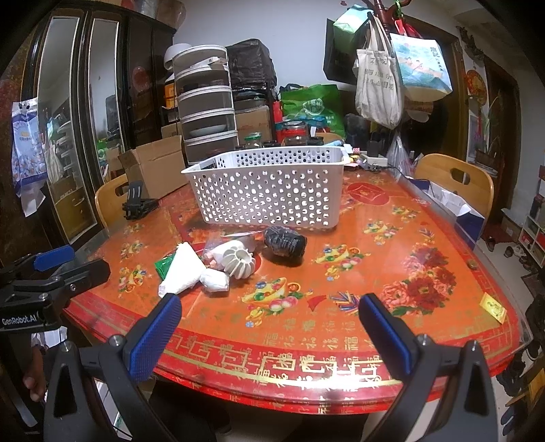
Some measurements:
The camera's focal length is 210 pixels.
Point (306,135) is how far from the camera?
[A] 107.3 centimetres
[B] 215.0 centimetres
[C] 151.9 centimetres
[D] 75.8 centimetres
[D]
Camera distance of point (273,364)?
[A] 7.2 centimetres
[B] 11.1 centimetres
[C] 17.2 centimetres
[C]
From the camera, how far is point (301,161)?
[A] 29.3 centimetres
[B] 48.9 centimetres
[B]
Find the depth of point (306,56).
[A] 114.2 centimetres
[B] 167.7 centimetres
[A]
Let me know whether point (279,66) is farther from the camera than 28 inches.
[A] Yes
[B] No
[A]
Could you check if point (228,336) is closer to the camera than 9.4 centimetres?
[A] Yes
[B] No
[B]
